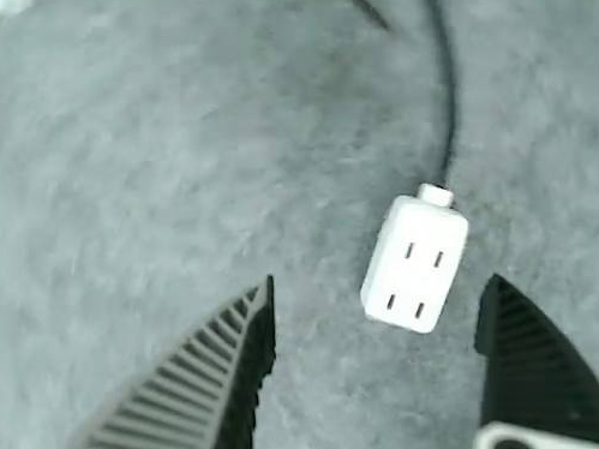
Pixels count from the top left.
### Width of the white outlet socket located at [415, 263] please.
3.1 centimetres

### Figure out the length of the white outlet socket located at [415, 263].
5.3 centimetres

